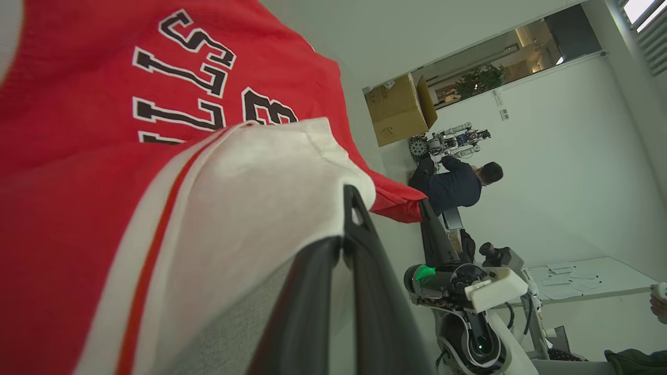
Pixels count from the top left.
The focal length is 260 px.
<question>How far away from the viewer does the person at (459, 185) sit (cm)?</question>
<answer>The depth is 194.2 centimetres.</answer>
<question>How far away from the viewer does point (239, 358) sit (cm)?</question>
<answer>The depth is 15.3 centimetres.</answer>
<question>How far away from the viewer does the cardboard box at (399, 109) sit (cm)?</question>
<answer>The depth is 110.6 centimetres.</answer>
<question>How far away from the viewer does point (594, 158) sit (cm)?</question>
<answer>The depth is 233.0 centimetres.</answer>
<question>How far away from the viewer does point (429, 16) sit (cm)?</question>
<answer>The depth is 76.7 centimetres.</answer>
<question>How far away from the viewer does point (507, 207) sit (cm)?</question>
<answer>The depth is 251.6 centimetres.</answer>
